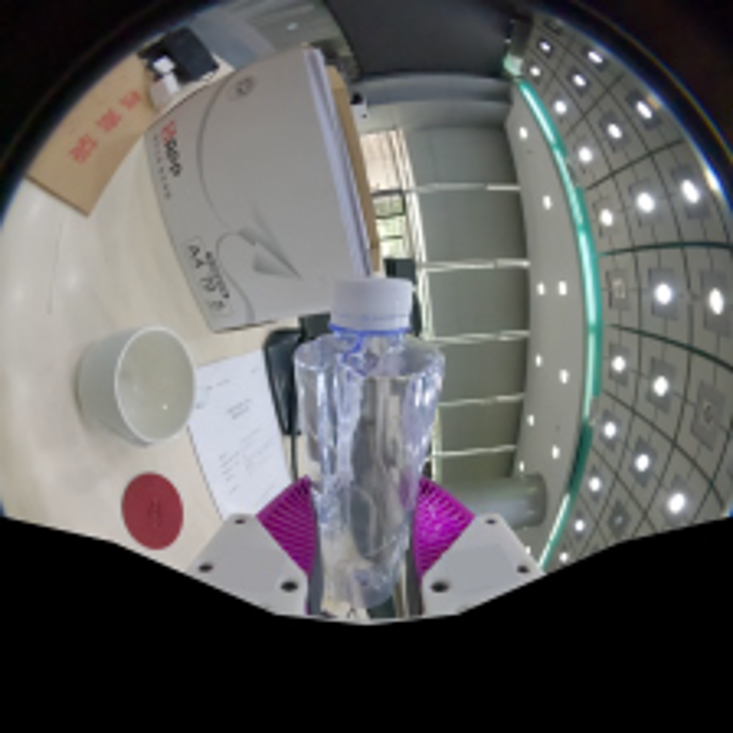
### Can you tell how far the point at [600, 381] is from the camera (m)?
around 2.460 m

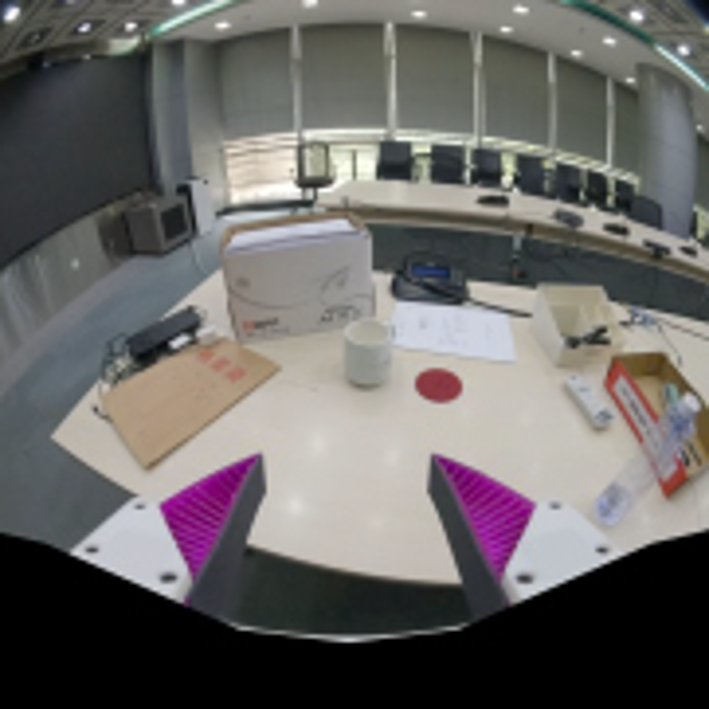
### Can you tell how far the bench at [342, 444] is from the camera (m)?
around 0.535 m

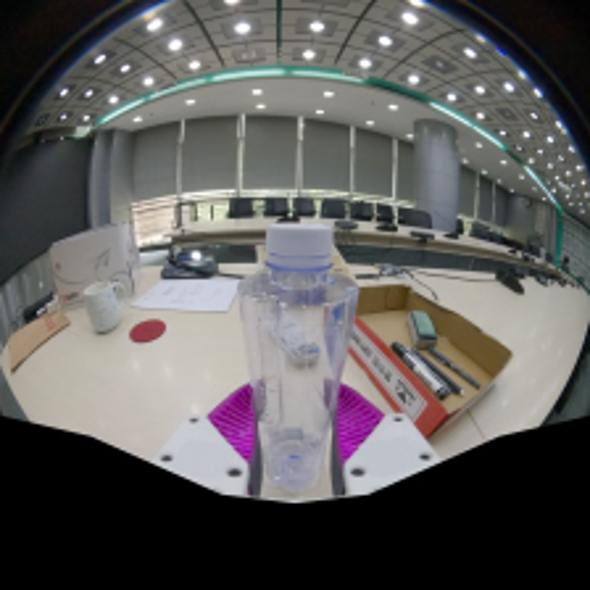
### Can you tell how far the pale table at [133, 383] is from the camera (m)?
around 0.280 m

